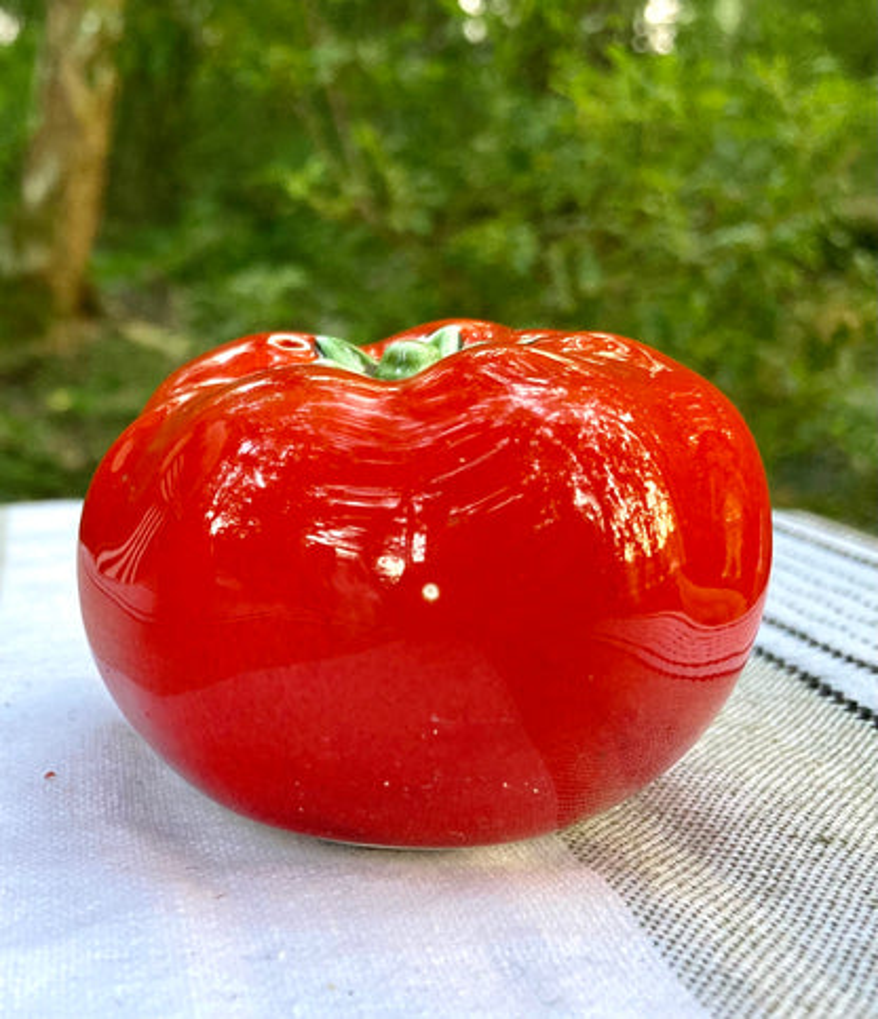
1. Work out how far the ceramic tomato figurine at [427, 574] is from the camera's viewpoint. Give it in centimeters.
27.9 cm
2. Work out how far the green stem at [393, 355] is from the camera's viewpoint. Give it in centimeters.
32.0 cm
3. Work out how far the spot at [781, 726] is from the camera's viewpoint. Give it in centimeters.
36.6 cm
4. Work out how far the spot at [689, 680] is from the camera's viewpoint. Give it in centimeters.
29.7 cm
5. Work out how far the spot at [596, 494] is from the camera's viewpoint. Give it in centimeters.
28.3 cm
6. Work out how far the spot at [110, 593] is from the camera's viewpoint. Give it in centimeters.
30.3 cm
